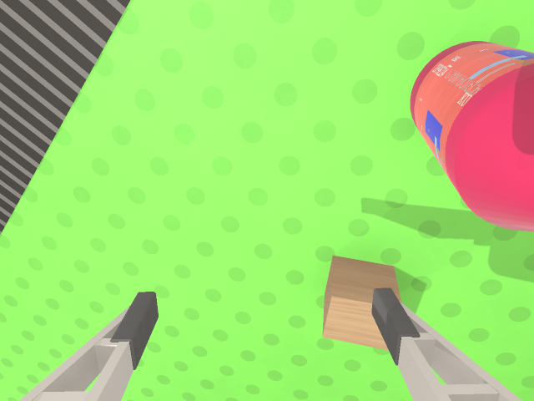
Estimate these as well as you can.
wrist frame vert delta from the tool axis to the bottle at pixel (482, 127): 0.051 m up
wrist frame vert delta from the tool axis to the point at (502, 43): 0.084 m up
wrist frame vert delta from the tool axis to the point at (359, 48): 0.082 m up
wrist frame vert delta from the tool axis to the point at (379, 159): 0.018 m up
fingertip plane to the block at pixel (355, 300): 0.102 m
fingers to the point at (379, 159) forward along the tool axis: 0.130 m
lateral correction for the point at (379, 159): right
